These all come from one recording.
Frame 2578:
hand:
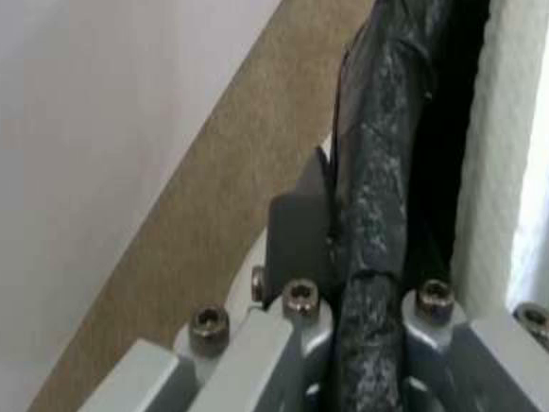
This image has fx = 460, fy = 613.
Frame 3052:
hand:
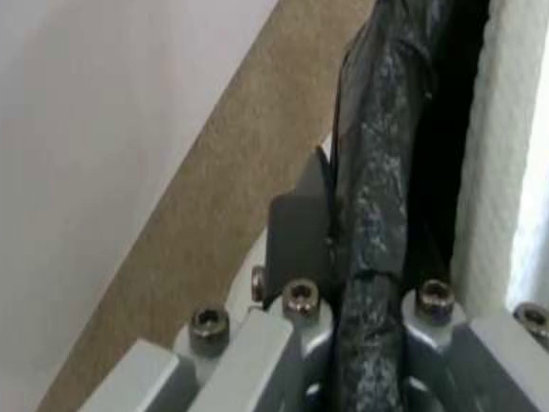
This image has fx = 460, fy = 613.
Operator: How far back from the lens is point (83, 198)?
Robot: 0.395 m
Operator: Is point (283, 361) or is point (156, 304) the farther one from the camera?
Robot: point (156, 304)
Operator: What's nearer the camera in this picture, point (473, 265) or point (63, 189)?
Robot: point (473, 265)
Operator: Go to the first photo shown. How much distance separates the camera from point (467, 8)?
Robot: 0.132 m
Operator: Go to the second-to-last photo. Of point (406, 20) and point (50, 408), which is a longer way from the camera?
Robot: point (50, 408)
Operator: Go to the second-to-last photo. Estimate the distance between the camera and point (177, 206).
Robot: 0.538 m
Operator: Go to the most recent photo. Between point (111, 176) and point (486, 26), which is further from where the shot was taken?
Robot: point (111, 176)
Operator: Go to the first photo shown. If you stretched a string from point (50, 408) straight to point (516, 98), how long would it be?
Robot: 0.465 m
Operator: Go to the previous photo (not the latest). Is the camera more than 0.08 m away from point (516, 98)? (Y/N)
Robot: Y
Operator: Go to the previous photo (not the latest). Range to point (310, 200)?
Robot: 0.119 m
